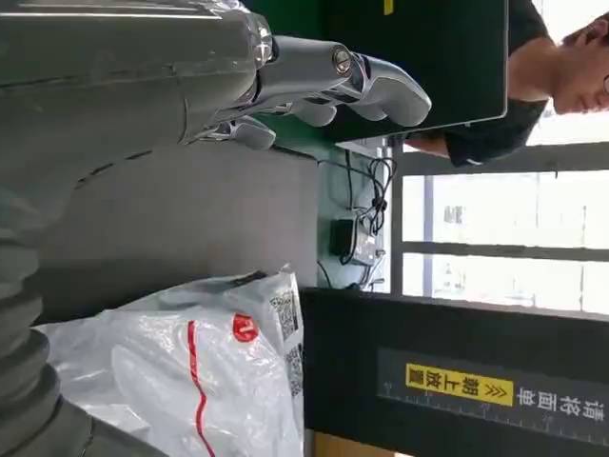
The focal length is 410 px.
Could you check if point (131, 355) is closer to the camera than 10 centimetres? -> no
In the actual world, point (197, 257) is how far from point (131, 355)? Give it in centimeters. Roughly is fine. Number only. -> 11
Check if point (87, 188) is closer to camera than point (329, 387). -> yes
